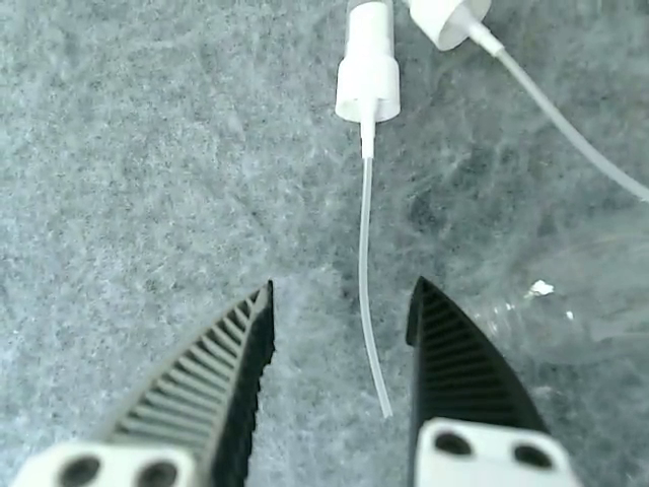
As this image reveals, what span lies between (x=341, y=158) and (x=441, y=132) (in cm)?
3.5

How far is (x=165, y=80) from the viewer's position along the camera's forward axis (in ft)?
0.53

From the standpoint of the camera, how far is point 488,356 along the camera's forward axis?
99mm

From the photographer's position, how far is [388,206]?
157 millimetres

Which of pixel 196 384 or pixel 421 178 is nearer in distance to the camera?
pixel 196 384

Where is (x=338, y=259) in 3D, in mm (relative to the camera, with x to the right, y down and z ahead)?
(8, 7, 159)

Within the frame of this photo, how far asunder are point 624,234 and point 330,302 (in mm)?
101

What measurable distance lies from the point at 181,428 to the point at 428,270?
10.1 cm

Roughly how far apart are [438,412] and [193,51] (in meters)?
0.14

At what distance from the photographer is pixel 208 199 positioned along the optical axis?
0.16 m

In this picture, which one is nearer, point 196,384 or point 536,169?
point 196,384

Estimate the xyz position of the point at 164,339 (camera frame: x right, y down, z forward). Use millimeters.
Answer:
(-53, 35, 164)

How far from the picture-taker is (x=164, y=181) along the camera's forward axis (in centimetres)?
16.2

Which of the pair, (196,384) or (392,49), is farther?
(392,49)

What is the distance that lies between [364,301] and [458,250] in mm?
37

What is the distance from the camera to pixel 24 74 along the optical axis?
165mm

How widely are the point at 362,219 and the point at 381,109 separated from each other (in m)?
0.04

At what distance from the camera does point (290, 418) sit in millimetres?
163

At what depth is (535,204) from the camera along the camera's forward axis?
6.13 inches

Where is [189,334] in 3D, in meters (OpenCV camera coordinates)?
(-0.045, 0.033, 0.163)

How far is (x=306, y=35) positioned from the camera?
0.16 m
